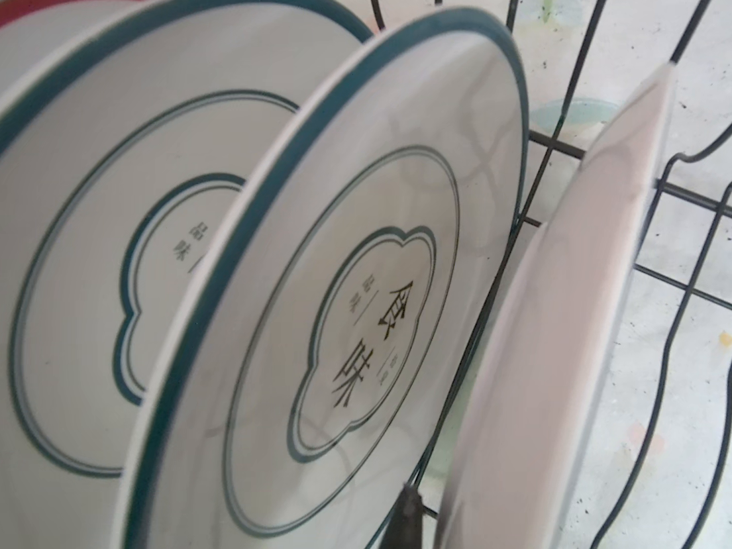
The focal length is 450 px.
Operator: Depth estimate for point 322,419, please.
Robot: That's 13.9cm.
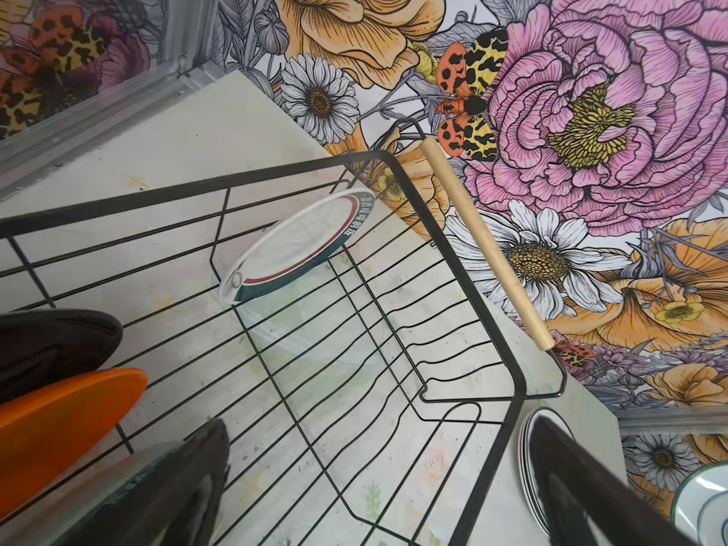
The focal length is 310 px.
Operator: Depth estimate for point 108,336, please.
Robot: That's 22.6cm.
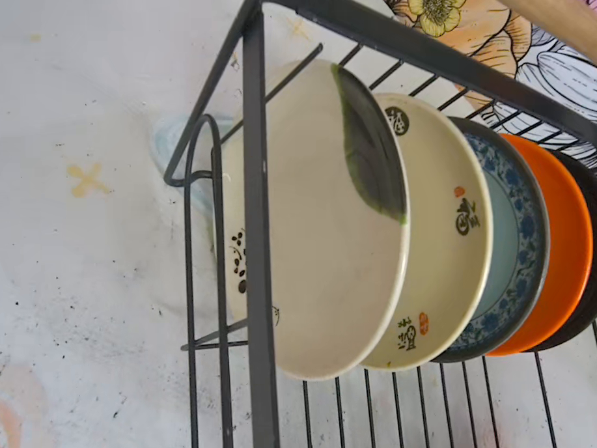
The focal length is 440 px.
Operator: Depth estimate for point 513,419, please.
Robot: That's 40.0cm.
